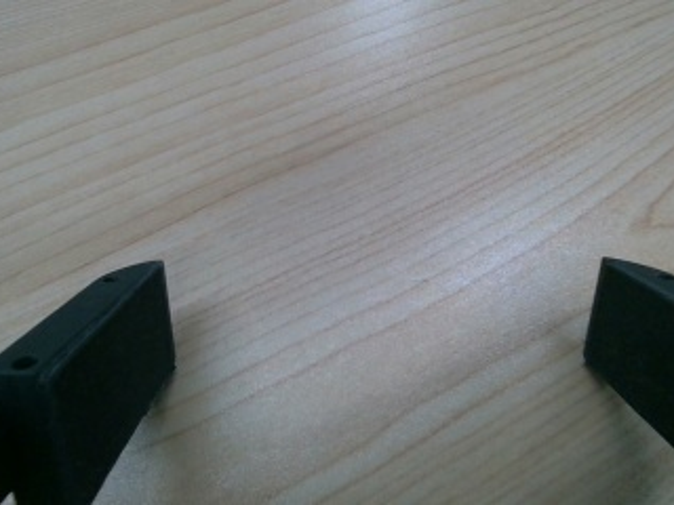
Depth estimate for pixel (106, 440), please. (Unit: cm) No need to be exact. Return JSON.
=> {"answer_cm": 6}
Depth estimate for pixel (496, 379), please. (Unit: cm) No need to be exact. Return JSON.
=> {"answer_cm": 10}
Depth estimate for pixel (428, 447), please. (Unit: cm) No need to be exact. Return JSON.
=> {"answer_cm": 9}
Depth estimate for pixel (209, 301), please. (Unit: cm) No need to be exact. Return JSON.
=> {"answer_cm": 10}
